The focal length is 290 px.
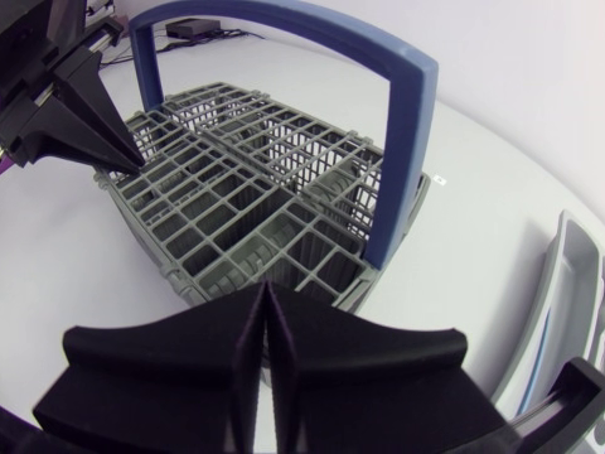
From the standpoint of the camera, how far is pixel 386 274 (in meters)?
0.264

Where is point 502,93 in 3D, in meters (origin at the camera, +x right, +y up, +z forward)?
(0.406, 0.251, 0.420)

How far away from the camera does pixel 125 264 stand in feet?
0.820

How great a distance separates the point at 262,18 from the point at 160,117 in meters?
0.119

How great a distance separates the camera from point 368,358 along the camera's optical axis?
4.3 cm

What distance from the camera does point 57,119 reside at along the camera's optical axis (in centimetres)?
10.7

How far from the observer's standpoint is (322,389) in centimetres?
4.3

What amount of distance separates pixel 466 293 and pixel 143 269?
12.78 inches

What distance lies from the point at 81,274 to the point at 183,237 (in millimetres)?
202

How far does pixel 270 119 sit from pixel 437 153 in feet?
1.020

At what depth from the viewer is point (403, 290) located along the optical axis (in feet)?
0.831

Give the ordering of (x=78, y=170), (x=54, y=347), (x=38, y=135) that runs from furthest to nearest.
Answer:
(x=78, y=170) → (x=54, y=347) → (x=38, y=135)

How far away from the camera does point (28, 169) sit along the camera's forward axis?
339 mm

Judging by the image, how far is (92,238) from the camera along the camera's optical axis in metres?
0.264

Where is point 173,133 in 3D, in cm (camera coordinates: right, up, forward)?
(-8.4, 6.2, 16.8)

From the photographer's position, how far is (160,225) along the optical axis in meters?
0.137

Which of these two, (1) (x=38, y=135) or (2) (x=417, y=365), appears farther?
(1) (x=38, y=135)

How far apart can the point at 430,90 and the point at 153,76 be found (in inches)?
7.73

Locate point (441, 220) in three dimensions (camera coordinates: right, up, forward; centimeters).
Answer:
(16.6, 0.6, 31.2)

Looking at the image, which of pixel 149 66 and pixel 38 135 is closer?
pixel 38 135

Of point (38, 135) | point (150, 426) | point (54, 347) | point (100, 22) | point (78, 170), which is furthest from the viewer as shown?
point (78, 170)

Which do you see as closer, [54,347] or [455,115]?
[54,347]

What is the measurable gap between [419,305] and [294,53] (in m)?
0.680
